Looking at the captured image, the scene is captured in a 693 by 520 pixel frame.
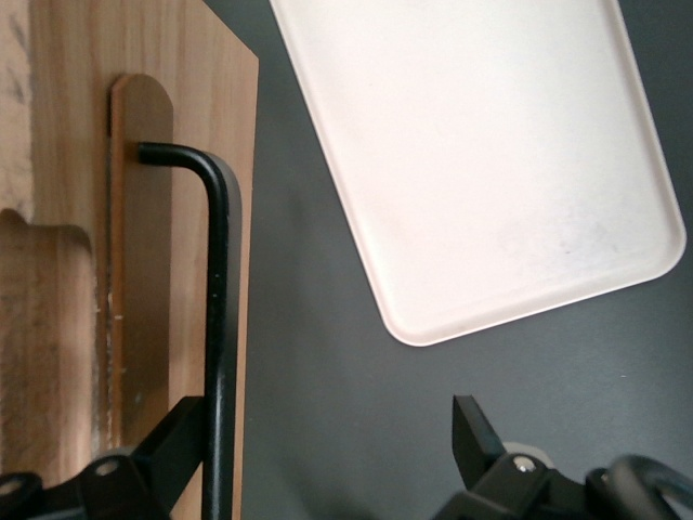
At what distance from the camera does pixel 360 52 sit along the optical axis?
0.386 meters

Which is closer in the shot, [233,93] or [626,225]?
[233,93]

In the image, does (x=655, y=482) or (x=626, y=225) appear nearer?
(x=655, y=482)

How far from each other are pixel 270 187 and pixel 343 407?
0.776 ft

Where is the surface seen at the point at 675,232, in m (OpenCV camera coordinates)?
(0.286, -0.025, 0.364)

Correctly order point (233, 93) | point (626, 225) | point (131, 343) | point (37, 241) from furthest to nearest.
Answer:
point (626, 225), point (233, 93), point (131, 343), point (37, 241)

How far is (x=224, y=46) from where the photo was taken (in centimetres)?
20.8

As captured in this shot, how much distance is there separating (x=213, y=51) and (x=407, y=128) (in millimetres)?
226

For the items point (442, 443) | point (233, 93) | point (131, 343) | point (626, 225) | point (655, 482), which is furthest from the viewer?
point (442, 443)

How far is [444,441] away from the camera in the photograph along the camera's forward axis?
418 mm

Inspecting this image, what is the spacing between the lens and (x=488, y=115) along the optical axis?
376 millimetres

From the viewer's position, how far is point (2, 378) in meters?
0.113

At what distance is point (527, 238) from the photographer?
0.384m

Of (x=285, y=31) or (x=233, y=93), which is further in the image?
(x=285, y=31)

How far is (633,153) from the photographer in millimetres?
362

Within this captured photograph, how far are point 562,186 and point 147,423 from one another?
1.210 feet

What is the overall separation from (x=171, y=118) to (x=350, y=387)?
1.091 feet

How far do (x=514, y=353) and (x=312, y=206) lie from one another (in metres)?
0.241

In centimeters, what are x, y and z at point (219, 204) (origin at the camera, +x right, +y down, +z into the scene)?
(-4.3, -1.8, 13.6)

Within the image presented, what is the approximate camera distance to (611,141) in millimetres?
364

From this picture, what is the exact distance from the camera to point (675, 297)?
1.214ft

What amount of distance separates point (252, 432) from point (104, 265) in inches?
14.62

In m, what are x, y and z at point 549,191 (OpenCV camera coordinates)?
(0.180, -0.063, 0.376)
